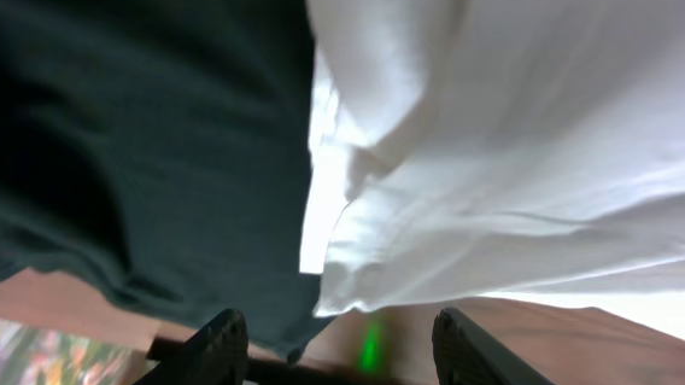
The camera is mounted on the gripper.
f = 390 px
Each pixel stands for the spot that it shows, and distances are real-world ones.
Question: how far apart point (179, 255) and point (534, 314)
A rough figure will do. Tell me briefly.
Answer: Close to 0.20 metres.

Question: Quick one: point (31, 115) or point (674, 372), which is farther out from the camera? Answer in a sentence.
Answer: Point (674, 372), it's more distant.

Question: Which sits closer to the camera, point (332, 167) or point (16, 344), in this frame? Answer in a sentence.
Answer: Point (332, 167) is nearer.

